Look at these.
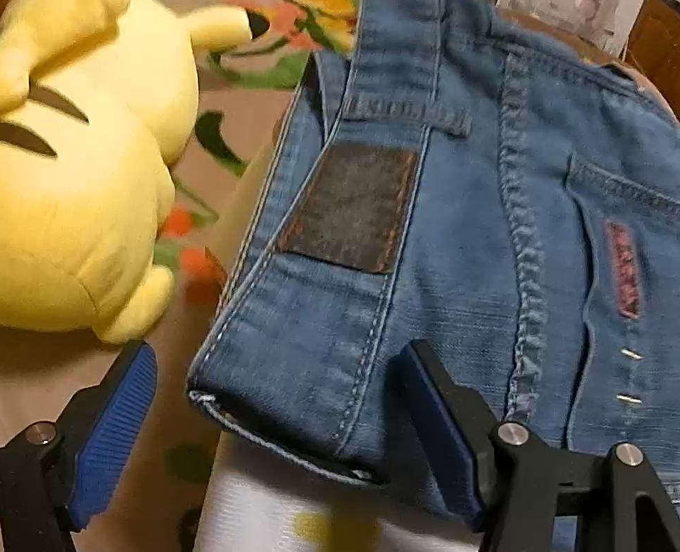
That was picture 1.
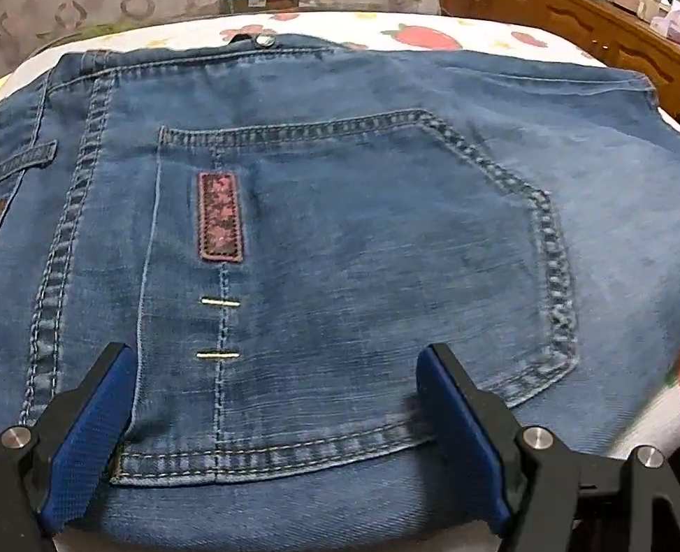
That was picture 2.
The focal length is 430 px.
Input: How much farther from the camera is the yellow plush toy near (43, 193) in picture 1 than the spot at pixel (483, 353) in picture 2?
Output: 9.2 centimetres
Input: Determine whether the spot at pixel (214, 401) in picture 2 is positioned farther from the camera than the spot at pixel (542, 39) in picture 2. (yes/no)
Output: no
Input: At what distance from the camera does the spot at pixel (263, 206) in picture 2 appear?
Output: 16.1 centimetres
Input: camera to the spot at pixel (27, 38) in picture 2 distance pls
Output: 139.9 centimetres
